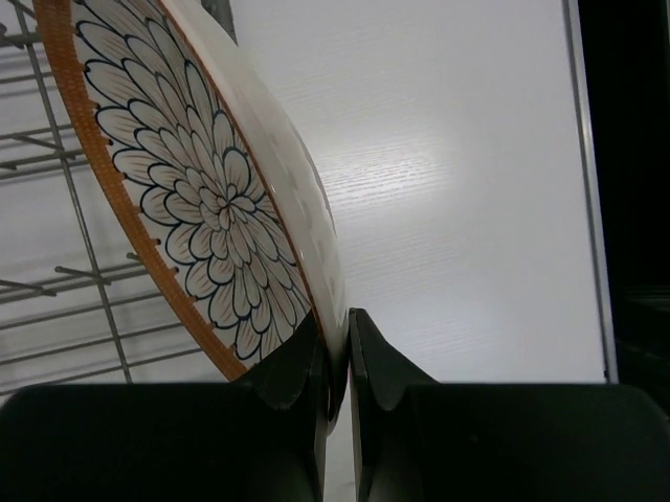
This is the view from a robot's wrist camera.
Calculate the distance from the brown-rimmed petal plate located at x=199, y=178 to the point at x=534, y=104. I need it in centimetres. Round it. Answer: About 33 cm.
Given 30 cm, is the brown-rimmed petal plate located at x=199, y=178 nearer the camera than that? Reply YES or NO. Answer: YES.
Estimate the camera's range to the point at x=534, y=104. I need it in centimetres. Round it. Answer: About 40 cm.
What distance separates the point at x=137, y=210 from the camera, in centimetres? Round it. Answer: About 24 cm.
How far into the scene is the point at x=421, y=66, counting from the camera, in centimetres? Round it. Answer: About 38 cm.
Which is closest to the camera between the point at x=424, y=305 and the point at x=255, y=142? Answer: The point at x=255, y=142.
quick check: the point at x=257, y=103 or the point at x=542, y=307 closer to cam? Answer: The point at x=257, y=103.
